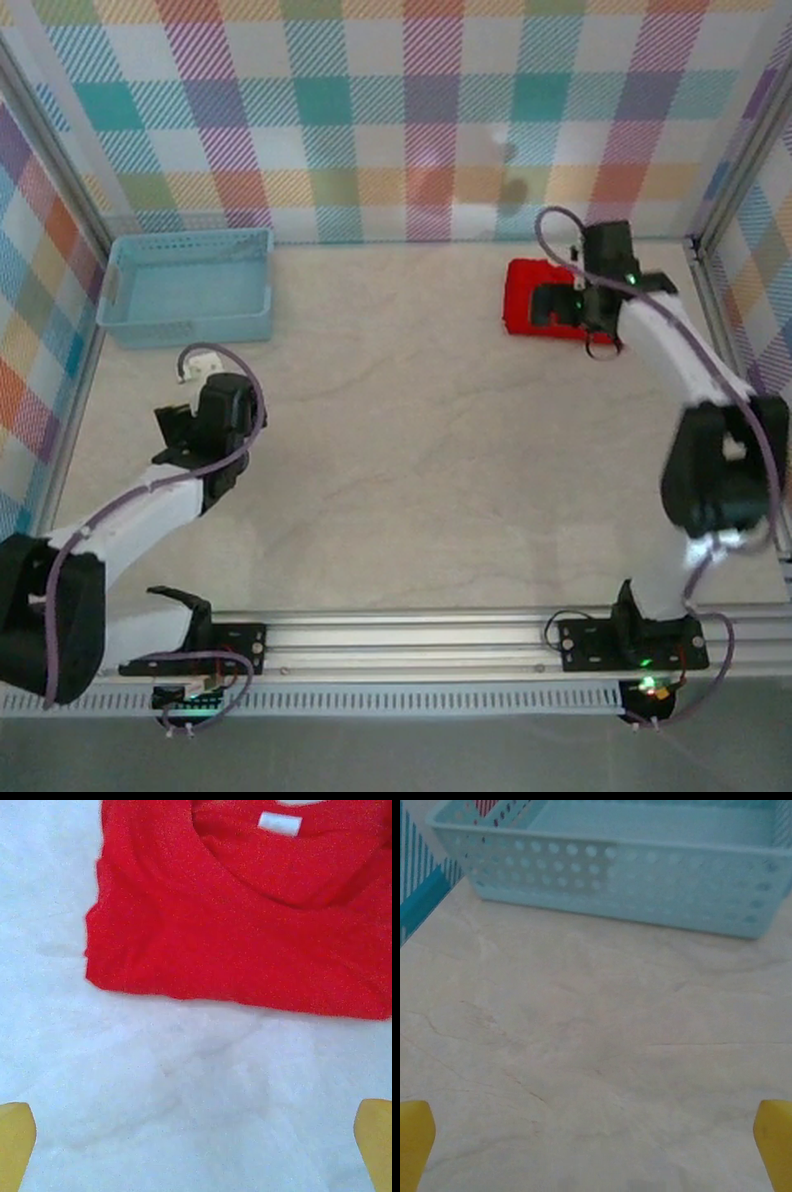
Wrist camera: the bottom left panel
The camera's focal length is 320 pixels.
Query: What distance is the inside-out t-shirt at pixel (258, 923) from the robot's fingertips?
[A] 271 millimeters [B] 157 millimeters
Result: [B]
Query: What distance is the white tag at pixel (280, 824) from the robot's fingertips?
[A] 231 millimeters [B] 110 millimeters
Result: [A]
